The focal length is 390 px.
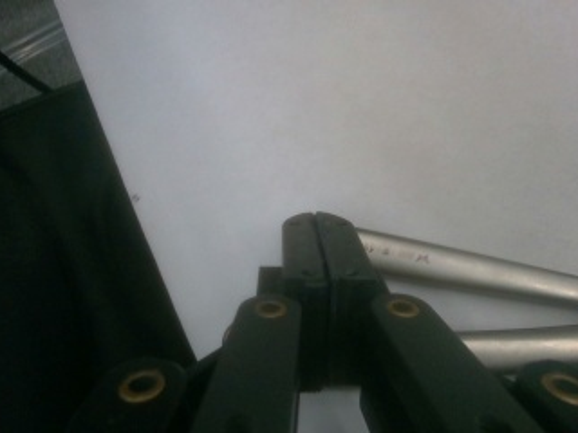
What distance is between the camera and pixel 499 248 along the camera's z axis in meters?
0.117

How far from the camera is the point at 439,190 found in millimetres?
126

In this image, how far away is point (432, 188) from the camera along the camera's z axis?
12.7 cm

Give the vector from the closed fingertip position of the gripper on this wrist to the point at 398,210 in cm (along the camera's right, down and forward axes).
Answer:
(2.9, -0.9, 1.3)

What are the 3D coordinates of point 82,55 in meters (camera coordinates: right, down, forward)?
(-0.091, -0.071, 0.169)

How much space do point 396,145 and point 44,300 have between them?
16.0 cm

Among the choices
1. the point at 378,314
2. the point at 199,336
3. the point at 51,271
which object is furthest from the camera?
the point at 51,271

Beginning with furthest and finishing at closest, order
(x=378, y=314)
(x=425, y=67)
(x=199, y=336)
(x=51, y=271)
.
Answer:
(x=51, y=271) → (x=425, y=67) → (x=199, y=336) → (x=378, y=314)

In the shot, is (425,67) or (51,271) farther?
(51,271)

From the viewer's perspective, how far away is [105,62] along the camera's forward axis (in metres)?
0.165

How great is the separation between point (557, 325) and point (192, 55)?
15.6cm

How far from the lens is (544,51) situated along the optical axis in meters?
0.140

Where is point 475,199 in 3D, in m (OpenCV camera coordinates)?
(0.058, -0.005, 0.124)

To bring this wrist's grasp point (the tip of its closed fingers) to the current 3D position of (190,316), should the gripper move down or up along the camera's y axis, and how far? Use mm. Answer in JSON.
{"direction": "down", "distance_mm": 25}

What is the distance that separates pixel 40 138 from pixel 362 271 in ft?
0.803

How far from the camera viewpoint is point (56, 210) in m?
0.197

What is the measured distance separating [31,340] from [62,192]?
0.081 meters

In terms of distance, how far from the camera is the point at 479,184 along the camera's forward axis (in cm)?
12.5

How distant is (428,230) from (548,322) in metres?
0.039

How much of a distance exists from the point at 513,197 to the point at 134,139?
0.133 meters

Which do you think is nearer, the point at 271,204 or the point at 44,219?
the point at 271,204

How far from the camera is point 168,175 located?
141 millimetres

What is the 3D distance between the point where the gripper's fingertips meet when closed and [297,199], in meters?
0.023

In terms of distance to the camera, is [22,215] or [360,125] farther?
[22,215]

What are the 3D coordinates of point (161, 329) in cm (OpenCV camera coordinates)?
(-4.2, 3.7, 12.8)

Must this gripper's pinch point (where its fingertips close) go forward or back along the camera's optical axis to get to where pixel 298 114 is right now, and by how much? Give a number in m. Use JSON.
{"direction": "forward", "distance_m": 0.031}

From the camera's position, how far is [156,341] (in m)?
0.128
